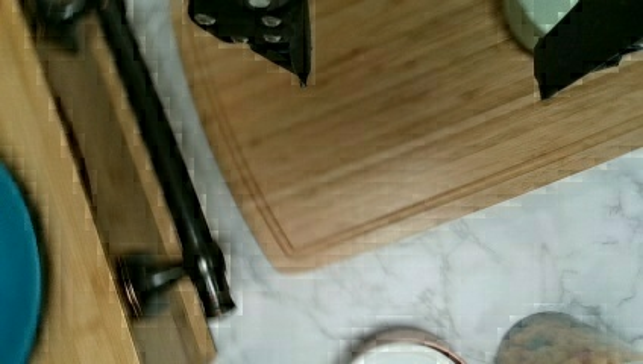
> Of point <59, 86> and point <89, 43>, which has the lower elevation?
Point <89, 43> is lower.
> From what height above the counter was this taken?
It's 0.416 m up.
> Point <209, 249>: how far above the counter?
Its height is 0.084 m.
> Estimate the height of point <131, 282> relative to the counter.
Its height is 0.104 m.
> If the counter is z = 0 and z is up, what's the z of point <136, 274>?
Its height is 0.098 m.
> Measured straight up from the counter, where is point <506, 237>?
It's 0.000 m up.
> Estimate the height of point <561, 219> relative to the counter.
It's 0.000 m up.
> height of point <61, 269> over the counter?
Its height is 0.126 m.
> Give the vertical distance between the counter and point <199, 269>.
It's 0.088 m up.
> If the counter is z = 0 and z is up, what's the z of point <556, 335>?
It's 0.051 m up.
